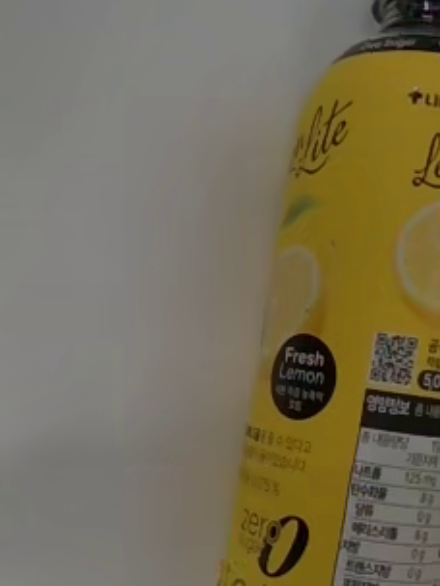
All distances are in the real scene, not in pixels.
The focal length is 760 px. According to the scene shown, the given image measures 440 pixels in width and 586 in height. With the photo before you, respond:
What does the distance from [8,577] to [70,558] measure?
0.060ft

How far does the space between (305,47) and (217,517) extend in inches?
5.87

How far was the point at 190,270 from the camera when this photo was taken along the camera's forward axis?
229 millimetres

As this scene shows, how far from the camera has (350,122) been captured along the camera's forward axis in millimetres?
191

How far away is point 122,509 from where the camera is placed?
0.222m

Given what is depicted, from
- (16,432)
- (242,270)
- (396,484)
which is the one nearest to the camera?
(396,484)

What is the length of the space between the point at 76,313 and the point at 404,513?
10.6cm

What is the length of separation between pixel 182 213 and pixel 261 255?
2.8 centimetres

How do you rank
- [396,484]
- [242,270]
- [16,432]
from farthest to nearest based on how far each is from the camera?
[242,270], [16,432], [396,484]

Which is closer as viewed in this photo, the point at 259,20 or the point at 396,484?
the point at 396,484

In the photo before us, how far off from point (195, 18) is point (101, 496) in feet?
0.476

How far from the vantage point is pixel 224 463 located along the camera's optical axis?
0.760ft

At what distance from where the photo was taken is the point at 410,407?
0.179m

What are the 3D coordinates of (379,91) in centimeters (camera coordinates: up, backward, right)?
(4.9, -18.8, 3.9)

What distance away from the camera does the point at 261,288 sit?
23.6 centimetres

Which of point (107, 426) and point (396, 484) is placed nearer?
point (396, 484)

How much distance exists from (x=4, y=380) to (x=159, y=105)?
0.092m

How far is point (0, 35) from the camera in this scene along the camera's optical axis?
0.214 metres

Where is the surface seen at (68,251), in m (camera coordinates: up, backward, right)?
(0.012, -0.219, -0.044)

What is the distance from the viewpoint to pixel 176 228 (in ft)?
0.749

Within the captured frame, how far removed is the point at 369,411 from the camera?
179mm

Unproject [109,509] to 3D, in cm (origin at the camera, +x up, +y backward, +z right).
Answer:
(-6.5, -22.1, -3.3)

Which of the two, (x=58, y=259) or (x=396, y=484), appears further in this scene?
(x=58, y=259)
